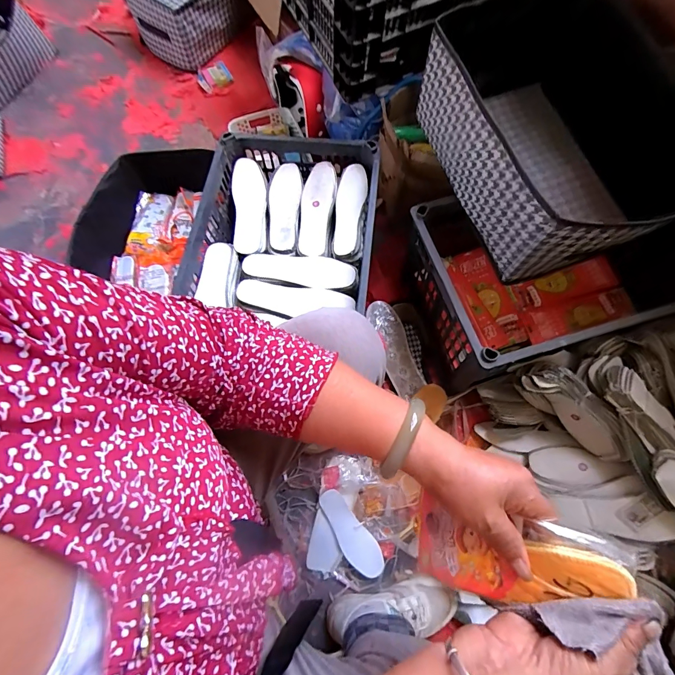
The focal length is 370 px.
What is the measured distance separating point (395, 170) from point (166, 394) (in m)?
0.74

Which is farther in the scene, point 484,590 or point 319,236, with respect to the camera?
point 319,236

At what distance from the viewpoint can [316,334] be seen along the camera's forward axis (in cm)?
39.5

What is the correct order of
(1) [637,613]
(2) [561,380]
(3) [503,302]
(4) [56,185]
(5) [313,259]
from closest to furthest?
(1) [637,613], (2) [561,380], (5) [313,259], (3) [503,302], (4) [56,185]

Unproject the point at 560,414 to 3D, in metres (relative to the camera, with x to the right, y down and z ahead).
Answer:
(0.426, 0.147, 0.701)

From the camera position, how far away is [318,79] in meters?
1.00

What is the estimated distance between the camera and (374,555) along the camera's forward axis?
71.3 centimetres

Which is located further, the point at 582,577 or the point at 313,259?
the point at 313,259

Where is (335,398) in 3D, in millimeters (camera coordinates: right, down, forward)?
(-1, 52, 316)

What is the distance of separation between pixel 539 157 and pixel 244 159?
61.6 centimetres

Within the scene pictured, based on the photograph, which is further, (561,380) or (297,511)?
(297,511)

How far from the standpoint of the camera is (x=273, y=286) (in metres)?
0.73

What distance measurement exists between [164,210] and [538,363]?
1.00 meters

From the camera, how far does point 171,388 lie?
0.29 m

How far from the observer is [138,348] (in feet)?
0.84

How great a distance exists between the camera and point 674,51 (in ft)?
1.97

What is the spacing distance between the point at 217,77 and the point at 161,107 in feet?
0.75

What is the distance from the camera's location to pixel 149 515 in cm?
21.5

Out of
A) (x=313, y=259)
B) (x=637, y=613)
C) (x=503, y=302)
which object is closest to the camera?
(x=637, y=613)

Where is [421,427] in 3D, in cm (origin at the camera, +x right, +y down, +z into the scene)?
(7.1, 7.6, 31.0)

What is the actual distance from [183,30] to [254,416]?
1529 millimetres

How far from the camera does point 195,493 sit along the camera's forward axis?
0.26 meters

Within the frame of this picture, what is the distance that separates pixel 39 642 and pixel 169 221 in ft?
3.31
